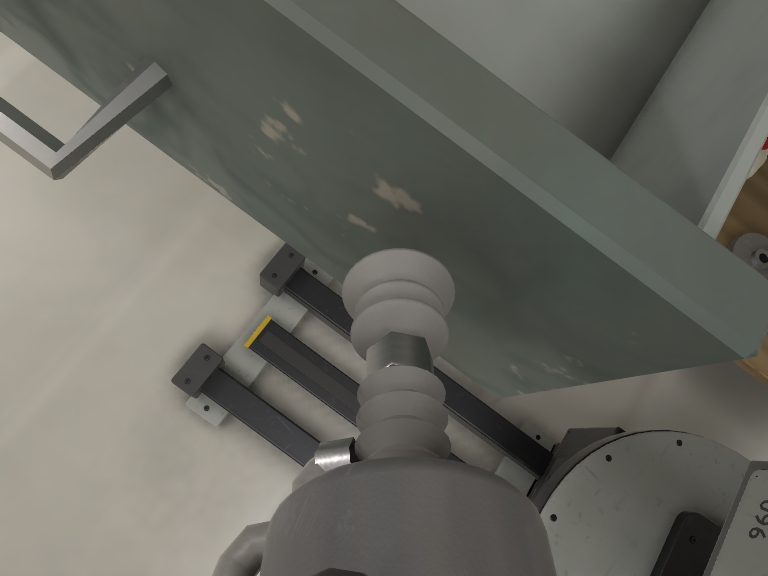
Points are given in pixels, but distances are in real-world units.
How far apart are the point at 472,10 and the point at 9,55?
98.7 cm

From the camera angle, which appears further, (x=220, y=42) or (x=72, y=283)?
(x=72, y=283)

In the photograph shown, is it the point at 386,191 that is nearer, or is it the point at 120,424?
the point at 386,191

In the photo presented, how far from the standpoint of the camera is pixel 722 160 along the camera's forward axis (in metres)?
0.136

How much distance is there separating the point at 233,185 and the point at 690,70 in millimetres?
183

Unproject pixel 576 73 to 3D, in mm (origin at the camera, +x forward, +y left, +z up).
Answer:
(254, -87, 97)

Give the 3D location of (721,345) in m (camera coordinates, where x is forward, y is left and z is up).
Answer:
(0.107, -0.064, -0.011)

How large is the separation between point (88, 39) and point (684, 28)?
263 millimetres

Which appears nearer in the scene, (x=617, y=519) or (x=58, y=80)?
(x=617, y=519)

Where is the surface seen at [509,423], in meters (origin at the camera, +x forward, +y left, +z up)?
(0.908, -0.202, -0.218)

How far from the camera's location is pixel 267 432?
0.831 m

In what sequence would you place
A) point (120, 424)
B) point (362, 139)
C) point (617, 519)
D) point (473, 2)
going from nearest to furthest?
point (362, 139)
point (473, 2)
point (617, 519)
point (120, 424)

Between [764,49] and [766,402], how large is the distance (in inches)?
44.18

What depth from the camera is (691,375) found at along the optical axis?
1042 mm

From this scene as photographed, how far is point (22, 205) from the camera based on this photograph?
0.880 metres

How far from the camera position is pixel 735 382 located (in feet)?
3.468

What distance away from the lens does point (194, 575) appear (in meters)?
0.801

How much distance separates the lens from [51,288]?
85.8 centimetres

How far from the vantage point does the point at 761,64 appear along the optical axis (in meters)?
0.156

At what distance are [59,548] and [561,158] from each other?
2.983 feet

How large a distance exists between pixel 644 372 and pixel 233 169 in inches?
5.42

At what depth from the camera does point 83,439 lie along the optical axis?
2.677 ft

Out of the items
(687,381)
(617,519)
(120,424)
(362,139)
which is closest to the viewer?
(362,139)
